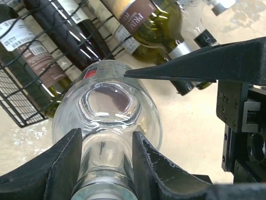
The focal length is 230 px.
Estimate depth: the bottle near 106,110. [cm] Answer in JSON.
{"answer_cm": 16.2}
Estimate depth: the spot at pixel 2,49. [cm] Answer in JSON.
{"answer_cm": 34.7}
Estimate depth: the spot at pixel 150,9. [cm] Answer in JSON.
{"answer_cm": 28.5}
Estimate depth: the spot at pixel 39,84. [cm] Answer in JSON.
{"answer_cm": 35.7}
Estimate depth: the spot at pixel 30,7. [cm] Answer in JSON.
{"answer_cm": 36.8}
